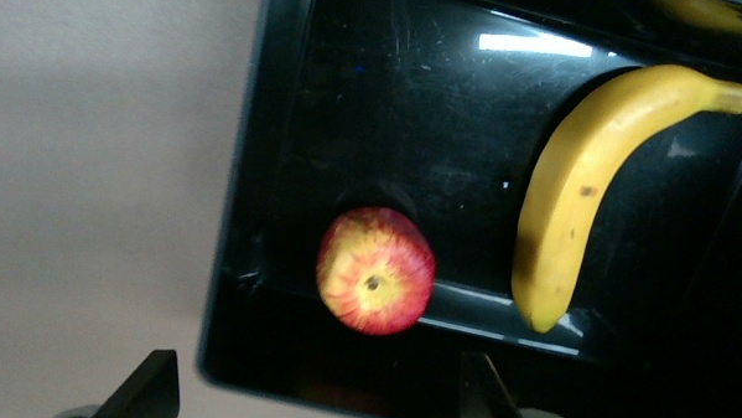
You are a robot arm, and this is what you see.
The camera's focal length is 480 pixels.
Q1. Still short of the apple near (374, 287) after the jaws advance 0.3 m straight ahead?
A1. No.

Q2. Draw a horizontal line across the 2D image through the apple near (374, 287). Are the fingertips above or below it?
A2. Below.

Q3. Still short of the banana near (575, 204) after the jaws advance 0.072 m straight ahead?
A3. Yes.

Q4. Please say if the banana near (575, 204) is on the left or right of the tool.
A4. Right.

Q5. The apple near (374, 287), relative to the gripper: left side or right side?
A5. Right.

